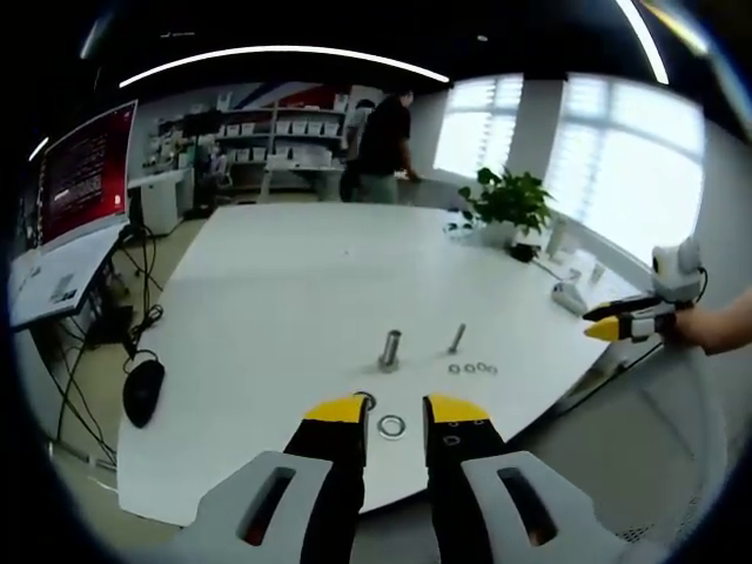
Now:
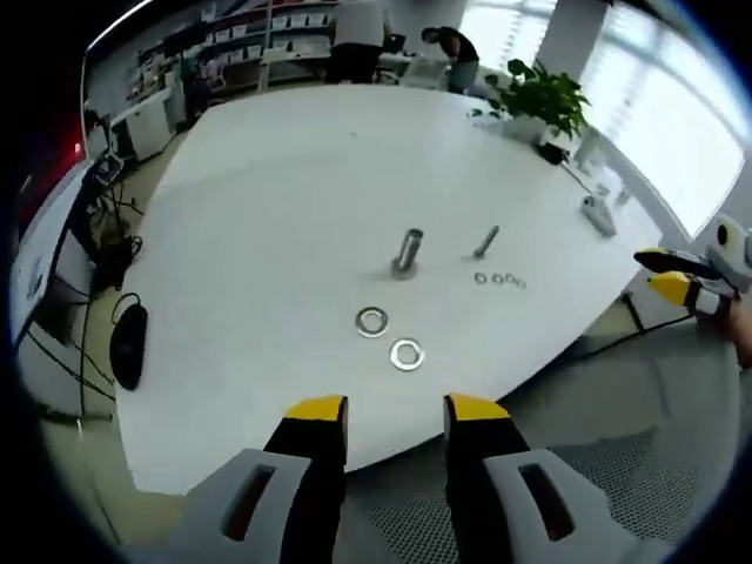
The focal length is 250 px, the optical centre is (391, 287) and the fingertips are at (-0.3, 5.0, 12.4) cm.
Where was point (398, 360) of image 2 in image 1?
[385, 432]
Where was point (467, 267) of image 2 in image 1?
[442, 360]
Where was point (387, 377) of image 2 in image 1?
[376, 444]
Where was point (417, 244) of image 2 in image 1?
[397, 342]
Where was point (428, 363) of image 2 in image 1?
[410, 434]
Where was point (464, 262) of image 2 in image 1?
[439, 357]
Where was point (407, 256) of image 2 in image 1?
[389, 353]
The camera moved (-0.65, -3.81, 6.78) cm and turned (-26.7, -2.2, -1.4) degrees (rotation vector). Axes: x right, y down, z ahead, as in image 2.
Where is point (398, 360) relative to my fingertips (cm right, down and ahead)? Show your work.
Match in image 1: (385, 432)
Lens distortion: too large to triangulate
Depth ≈ 25.1 cm
Right of the camera ≈ 0.7 cm
Down from the camera ≈ 7.5 cm
Offset = (right, down, depth) − fingertips = (0.7, 7.5, 25.1) − (-0.3, 5.0, 12.4) = (1.0, 2.5, 12.7) cm
Would the fingertips close on that exact spot? no
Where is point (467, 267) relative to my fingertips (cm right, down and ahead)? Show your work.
Match in image 1: (442, 360)
Lens distortion: too large to triangulate
Depth ≈ 33.4 cm
Right of the camera ≈ 10.4 cm
Down from the camera ≈ -2.8 cm
Offset = (right, down, depth) − fingertips = (10.4, -2.8, 33.4) − (-0.3, 5.0, 12.4) = (10.7, -7.8, 21.0) cm
Would the fingertips close on that exact spot? no
